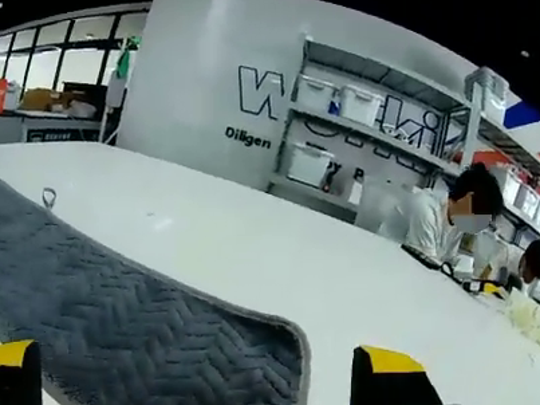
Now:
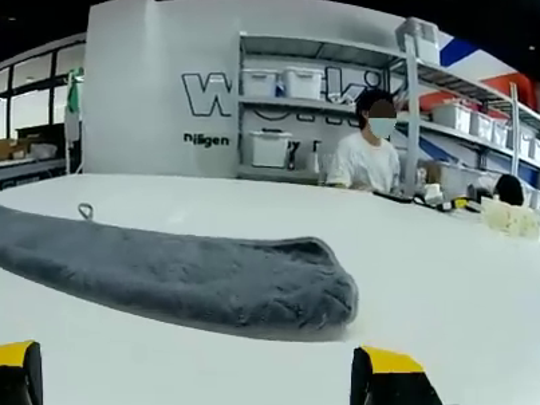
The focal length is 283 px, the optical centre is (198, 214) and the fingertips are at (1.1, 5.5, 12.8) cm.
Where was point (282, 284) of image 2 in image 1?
[208, 389]
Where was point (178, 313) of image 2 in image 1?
[49, 383]
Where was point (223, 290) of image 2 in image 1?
[126, 370]
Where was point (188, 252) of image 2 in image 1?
[119, 294]
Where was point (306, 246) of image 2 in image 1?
[277, 330]
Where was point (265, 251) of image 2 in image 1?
[222, 319]
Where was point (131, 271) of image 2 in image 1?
[39, 299]
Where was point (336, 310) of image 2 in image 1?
out of view
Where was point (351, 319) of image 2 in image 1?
out of view
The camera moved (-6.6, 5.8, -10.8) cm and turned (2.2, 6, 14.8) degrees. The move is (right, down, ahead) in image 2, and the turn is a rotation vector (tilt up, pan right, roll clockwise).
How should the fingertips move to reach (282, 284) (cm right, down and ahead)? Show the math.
In image 1: (208, 389)
Lens distortion: too large to triangulate
Depth ≈ 27.7 cm
Right of the camera ≈ 8.6 cm
Down from the camera ≈ 7.2 cm
From the fingertips = (right, down, depth) - fingertips = (8.6, 7.2, 27.7) - (1.1, 5.5, 12.8) = (7.5, 1.7, 14.9) cm
Would closing now pinch that exact spot? no
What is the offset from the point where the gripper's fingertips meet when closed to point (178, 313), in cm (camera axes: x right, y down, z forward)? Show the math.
In image 1: (49, 383)
Lens distortion: too large to triangulate
Depth ≈ 24.8 cm
Right of the camera ≈ -1.8 cm
Down from the camera ≈ 9.0 cm
From the fingertips = (right, down, depth) - fingertips = (-1.8, 9.0, 24.8) - (1.1, 5.5, 12.8) = (-2.9, 3.5, 12.0) cm
Would closing now pinch that exact spot? no
